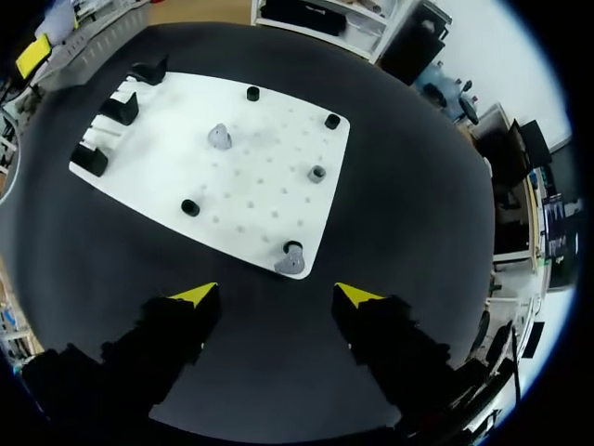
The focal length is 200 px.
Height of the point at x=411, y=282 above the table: 0 cm
